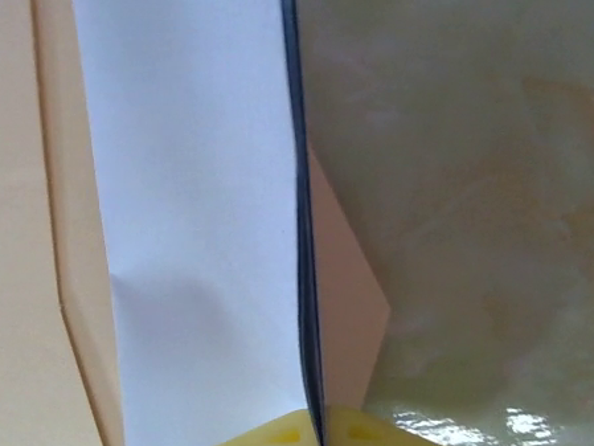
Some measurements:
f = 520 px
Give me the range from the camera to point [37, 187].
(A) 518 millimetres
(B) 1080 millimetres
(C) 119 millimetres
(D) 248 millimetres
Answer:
(C) 119 millimetres
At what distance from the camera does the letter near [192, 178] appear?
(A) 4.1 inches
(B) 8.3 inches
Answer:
(A) 4.1 inches
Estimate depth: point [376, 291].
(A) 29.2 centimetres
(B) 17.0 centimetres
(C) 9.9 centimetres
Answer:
(C) 9.9 centimetres
